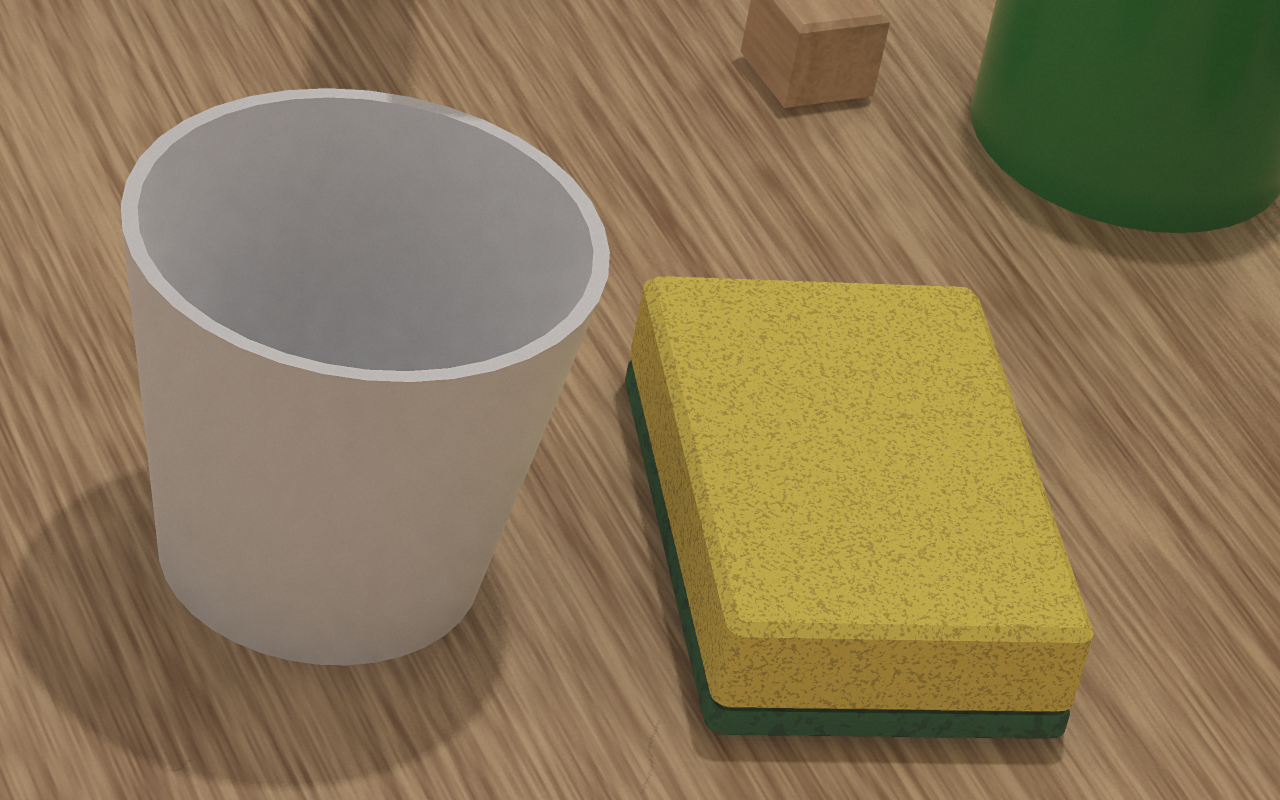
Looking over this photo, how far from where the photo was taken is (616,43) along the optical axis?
964 mm

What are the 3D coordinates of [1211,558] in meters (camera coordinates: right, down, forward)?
(0.115, 0.032, 0.849)

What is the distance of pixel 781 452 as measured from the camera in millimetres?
810

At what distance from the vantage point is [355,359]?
32.17 inches

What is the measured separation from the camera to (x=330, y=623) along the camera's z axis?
774 mm

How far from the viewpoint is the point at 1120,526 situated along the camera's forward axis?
33.58 inches

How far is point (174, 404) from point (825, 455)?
133 mm

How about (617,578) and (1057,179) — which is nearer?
(617,578)

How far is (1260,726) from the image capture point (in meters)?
0.811

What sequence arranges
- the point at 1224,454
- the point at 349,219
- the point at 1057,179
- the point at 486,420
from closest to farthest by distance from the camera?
1. the point at 486,420
2. the point at 349,219
3. the point at 1224,454
4. the point at 1057,179

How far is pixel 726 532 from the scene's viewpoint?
0.788 metres

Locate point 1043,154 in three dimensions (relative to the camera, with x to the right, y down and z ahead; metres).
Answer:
(0.090, -0.055, 0.936)

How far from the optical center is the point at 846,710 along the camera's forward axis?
0.786 m

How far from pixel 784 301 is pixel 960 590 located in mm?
89

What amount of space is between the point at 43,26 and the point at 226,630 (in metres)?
0.203

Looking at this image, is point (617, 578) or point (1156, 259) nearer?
point (617, 578)

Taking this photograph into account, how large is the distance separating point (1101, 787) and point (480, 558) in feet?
0.407

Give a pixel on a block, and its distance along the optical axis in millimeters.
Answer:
(815,48), 944 millimeters
